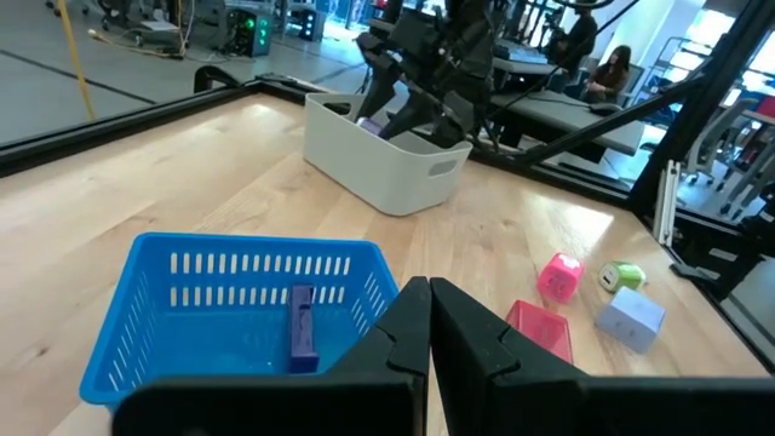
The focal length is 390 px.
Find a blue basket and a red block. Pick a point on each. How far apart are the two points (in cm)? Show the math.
Blue basket: at (197, 313), depth ≈ 26.3 cm
Red block: at (534, 321), depth ≈ 31.3 cm
Offset in the image plane ≈ 24.5 cm
Depth offset = 31.3 − 26.3 = 5.0 cm
Distance = √(offset in the image plane² + depth offset²) = √(24.5² + 5.0²) = 25.0 cm
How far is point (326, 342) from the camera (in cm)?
27.1
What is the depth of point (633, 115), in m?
0.666
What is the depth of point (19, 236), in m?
0.285
